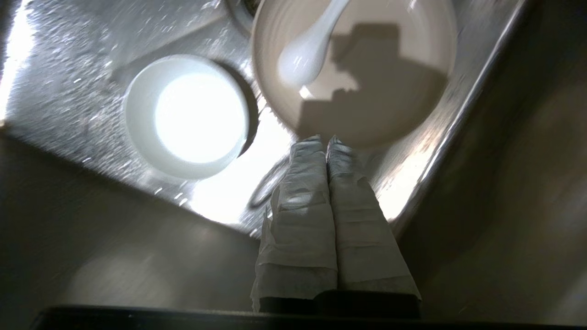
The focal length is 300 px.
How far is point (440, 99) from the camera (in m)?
0.311
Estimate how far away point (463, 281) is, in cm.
24.9
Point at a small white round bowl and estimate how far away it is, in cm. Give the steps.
Position in the image: (184, 106)
Endpoints: (145, 67), (228, 164)
Span in the image = sqrt((228 - 145)^2 + (164 - 67)^2) = 128 px
Physical span ≈ 12.8 cm
Depth = focal length * physical span / span in the image = 300 * 12.8 / 128 = 30.0 cm
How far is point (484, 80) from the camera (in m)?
0.320
